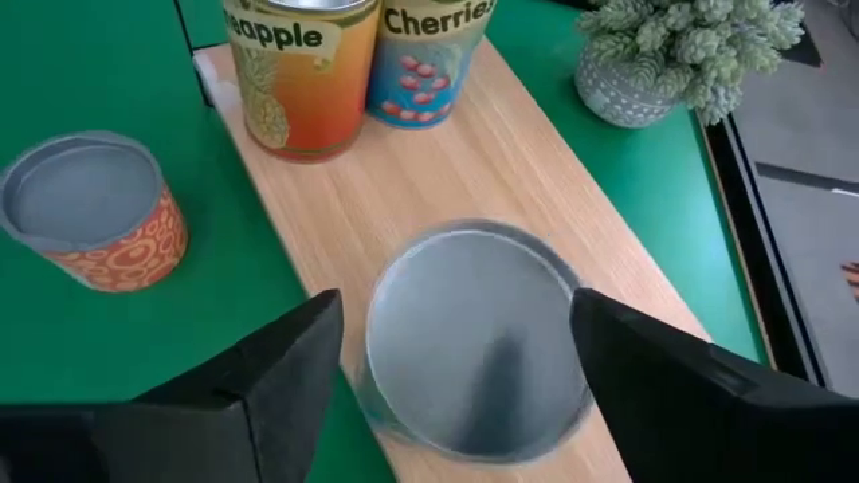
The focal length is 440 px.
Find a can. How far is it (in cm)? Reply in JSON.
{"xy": [302, 40], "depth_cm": 17.0}
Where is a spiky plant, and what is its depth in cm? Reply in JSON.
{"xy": [693, 42], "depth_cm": 27.6}
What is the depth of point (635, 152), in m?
0.376
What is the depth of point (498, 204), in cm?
26.3
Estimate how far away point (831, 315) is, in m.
1.471
